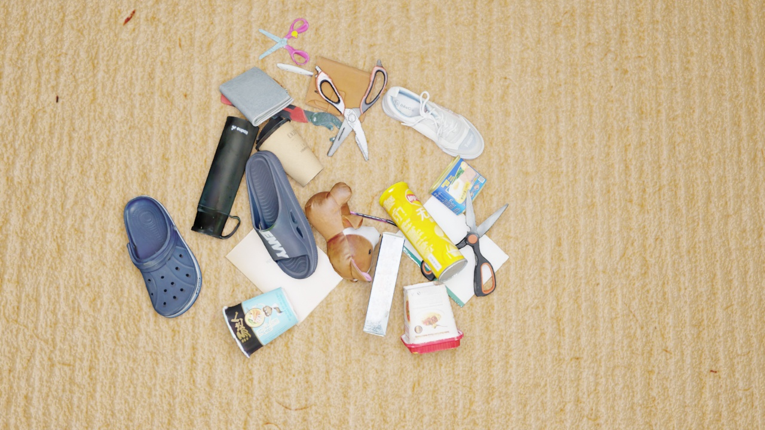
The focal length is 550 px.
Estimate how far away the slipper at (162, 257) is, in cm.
107.3
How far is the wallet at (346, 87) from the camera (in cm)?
115.9
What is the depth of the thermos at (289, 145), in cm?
112.0
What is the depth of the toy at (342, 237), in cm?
108.3
